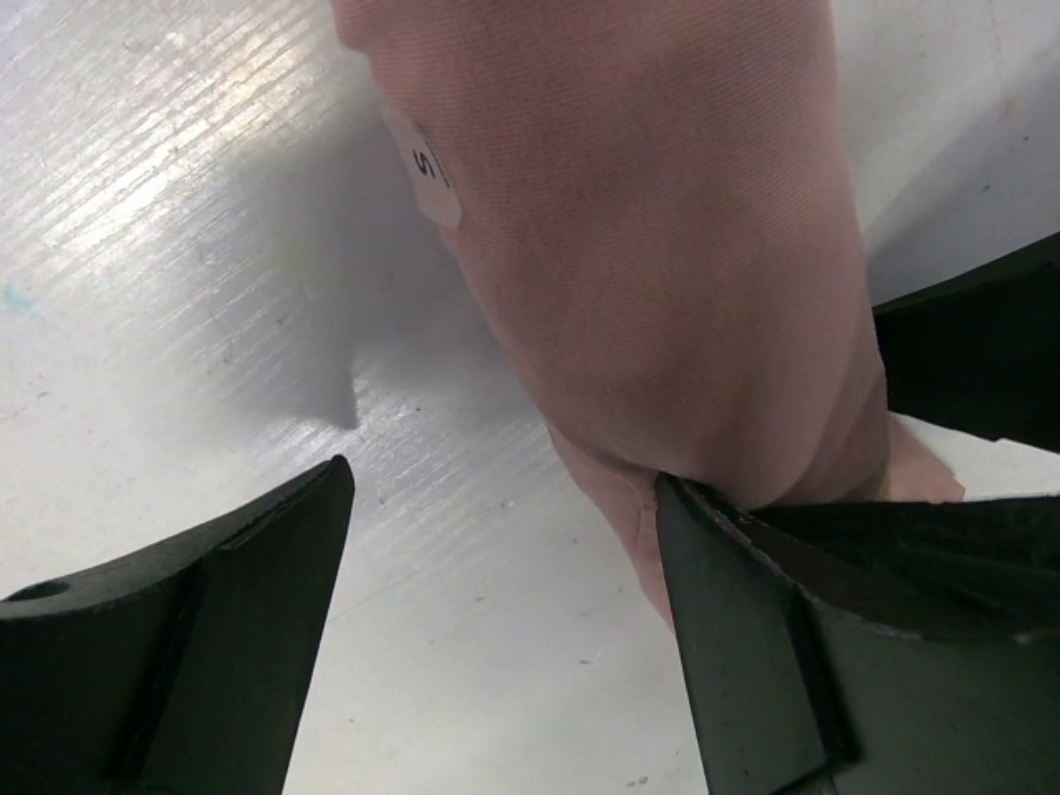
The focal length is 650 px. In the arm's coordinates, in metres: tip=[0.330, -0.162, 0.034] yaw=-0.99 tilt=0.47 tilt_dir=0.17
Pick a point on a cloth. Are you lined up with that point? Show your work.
Cloth: pixel (653, 240)
Spot straight below the gripper: (487, 429)
Gap right in the image ≈ 0.018 m
Gap up in the image ≈ 0.061 m
Image right, in the arm's axes = (cos(yaw), sin(yaw)) = (cos(-0.99), sin(-0.99)) = (0.549, -0.836)
Image up, in the arm's axes = (-sin(yaw), cos(yaw)) = (0.836, 0.549)
Move = gap right × image right + gap up × image up = 0.018 × (0.549, -0.836) + 0.061 × (0.836, 0.549) = (0.061, 0.018) m
New position = tip + move = (0.330, -0.162) + (0.061, 0.018) = (0.391, -0.144) m
Distance to move = √(0.061² + 0.018²) = 0.064 m
Lined up (within 0.02 m)? 0.064 ≥ 0.02, so no
